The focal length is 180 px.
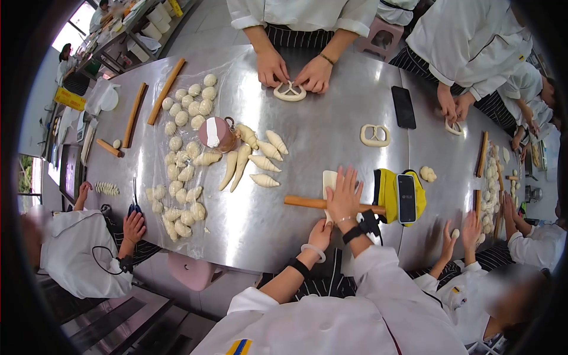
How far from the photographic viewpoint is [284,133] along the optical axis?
528 millimetres

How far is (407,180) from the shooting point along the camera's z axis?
509mm

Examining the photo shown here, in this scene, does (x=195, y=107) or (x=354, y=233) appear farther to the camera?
(x=195, y=107)

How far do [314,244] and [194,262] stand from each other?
0.72m

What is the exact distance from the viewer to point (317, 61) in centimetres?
46.3

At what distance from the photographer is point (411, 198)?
0.50 m

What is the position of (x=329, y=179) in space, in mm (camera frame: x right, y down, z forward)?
(98, 5, 516)

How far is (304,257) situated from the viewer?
0.40 metres

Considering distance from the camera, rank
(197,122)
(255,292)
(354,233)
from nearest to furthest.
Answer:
(255,292) < (354,233) < (197,122)

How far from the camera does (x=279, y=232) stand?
504 millimetres

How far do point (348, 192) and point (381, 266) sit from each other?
8.58 inches

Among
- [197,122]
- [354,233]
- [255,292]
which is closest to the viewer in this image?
[255,292]

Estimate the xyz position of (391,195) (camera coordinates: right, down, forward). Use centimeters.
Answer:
(29.6, 5.5, 50.5)

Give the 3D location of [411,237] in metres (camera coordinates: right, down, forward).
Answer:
(0.402, 0.208, 0.516)

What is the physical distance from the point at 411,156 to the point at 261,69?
0.57 m

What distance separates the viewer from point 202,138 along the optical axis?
411 mm

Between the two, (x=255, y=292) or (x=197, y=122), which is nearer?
(x=255, y=292)

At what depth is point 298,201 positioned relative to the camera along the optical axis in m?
0.49

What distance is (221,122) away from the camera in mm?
417

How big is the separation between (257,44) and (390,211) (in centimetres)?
64.9

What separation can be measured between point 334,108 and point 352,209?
305mm

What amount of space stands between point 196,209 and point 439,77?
917 millimetres
